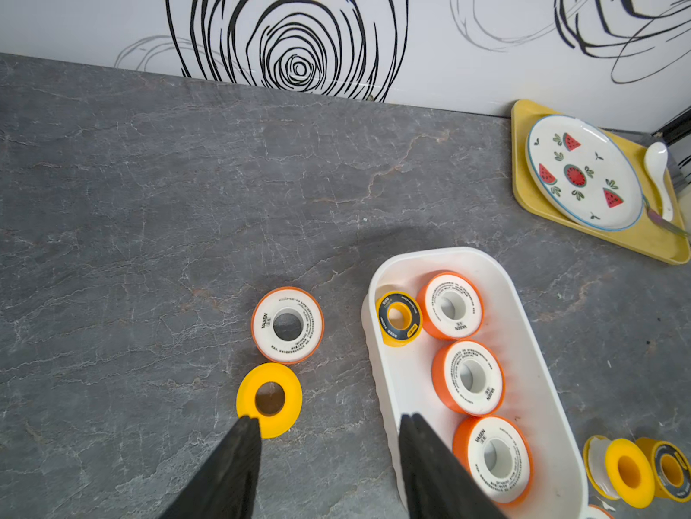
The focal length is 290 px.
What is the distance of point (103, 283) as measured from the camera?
273 mm

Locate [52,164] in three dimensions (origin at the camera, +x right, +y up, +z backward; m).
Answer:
(-0.323, 0.098, -0.301)

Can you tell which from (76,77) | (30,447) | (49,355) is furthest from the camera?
(76,77)

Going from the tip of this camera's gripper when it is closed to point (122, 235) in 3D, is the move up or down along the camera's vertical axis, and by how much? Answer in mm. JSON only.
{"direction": "up", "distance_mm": 75}

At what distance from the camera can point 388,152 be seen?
42.7 cm

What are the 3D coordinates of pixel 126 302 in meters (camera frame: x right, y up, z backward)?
(-0.217, -0.040, -0.273)

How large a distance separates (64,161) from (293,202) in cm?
25.6

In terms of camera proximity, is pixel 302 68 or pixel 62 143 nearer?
pixel 62 143

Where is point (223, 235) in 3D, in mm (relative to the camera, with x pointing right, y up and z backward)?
(-139, 25, -322)

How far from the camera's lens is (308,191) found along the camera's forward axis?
0.370 m

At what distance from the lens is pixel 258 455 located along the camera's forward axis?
9.1 cm

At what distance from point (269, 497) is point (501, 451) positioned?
0.227 m

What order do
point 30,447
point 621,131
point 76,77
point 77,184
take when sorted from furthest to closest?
1. point 621,131
2. point 76,77
3. point 77,184
4. point 30,447

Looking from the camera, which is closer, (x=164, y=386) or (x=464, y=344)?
(x=164, y=386)

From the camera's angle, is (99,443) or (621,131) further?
(621,131)

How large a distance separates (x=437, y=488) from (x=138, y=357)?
293mm

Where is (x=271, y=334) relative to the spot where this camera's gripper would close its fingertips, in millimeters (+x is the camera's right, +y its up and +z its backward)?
(-67, -17, -182)

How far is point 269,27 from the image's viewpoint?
0.376 m

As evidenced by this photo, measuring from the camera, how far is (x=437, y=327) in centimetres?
31.9

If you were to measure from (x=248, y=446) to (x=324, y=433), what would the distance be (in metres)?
0.227

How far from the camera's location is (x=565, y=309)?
1.332ft

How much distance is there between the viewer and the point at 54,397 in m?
0.234

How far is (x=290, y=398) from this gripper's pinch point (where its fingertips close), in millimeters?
182

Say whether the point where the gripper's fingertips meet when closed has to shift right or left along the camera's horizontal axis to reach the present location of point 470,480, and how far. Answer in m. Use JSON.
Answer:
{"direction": "right", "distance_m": 0.033}

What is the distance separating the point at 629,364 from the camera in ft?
1.311

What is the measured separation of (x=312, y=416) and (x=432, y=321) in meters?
0.156

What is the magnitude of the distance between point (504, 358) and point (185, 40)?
53.3 cm
